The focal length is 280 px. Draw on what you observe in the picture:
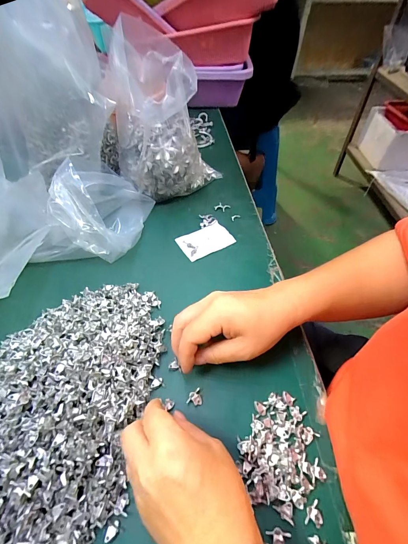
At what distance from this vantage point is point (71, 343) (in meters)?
0.287

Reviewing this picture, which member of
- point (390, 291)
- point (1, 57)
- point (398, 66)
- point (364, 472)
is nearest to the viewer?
point (364, 472)

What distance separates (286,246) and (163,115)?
47.34 inches

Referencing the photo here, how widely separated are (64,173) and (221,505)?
37.9 cm

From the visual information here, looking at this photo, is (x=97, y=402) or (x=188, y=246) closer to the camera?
(x=97, y=402)

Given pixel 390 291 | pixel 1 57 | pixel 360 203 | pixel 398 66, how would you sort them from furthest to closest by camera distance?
pixel 360 203 > pixel 398 66 > pixel 1 57 > pixel 390 291

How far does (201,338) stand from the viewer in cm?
25.5

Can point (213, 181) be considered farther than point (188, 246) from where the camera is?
Yes

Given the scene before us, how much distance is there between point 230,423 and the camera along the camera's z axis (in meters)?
0.269

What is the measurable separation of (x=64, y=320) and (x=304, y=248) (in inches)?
54.19

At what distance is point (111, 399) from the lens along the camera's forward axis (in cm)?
26.0

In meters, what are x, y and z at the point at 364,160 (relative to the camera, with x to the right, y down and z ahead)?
(0.820, -0.570, 1.419)

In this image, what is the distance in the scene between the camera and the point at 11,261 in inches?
14.70

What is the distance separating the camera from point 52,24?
34.9 cm

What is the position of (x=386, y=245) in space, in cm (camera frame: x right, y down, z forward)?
(19.7, -2.8, 30.1)

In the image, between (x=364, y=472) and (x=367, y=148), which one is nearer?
(x=364, y=472)

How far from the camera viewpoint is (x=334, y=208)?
155.4 centimetres

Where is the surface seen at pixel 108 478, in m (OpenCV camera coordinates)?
(-0.080, 0.172, 0.232)

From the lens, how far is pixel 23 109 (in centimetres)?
41.2

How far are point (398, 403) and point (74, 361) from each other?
268mm

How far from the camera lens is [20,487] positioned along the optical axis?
0.686ft

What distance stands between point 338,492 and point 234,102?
29.94 inches

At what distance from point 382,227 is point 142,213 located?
1582 millimetres
